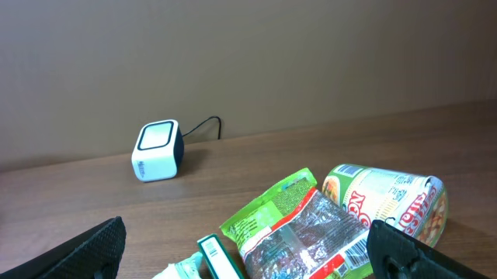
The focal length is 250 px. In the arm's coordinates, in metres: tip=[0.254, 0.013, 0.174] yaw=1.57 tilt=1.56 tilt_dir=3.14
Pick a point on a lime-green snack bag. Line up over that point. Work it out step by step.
Lime-green snack bag: at (299, 239)
Going straight down, the gripper lands: below the picture
Gap right in the picture: about 0.031 m
Gap up in the picture: about 0.122 m
Picture right, in the arm's axes = (cos(yaw), sin(yaw)) = (cos(1.57), sin(1.57)) = (0.001, 1.000)
Picture up, in the arm's axes = (-sin(yaw), cos(yaw)) = (-1.000, 0.001)
Move = gap right * picture right + gap up * picture up = 0.031 * (0.001, 1.000) + 0.122 * (-1.000, 0.001) = (-0.122, 0.031) m
Goal = tip + move = (0.254, 0.013) + (-0.122, 0.031) = (0.132, 0.044) m
Distance to move = sqrt((-0.122)^2 + 0.031^2) = 0.126 m
Already lined up (within 0.02 m)? 0.126 >= 0.02, so no
